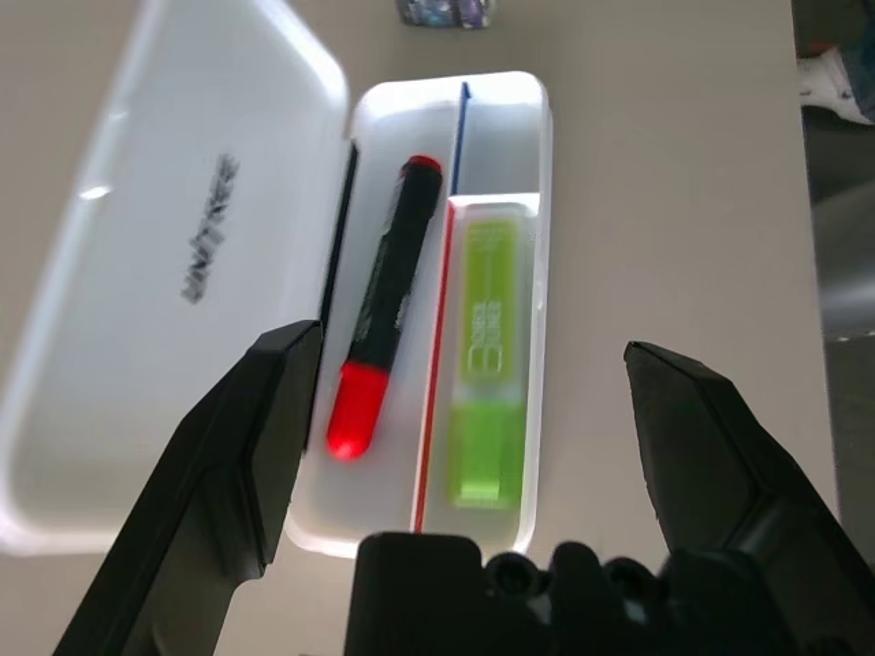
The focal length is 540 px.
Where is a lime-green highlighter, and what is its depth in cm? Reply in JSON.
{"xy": [487, 413], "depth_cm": 18.6}
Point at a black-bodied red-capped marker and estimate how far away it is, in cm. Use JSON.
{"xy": [365, 369], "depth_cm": 20.0}
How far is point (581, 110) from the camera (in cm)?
23.9
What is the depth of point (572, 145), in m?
0.23
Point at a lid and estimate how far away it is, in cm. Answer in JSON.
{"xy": [193, 249], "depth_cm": 17.3}
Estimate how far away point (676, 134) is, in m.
0.22
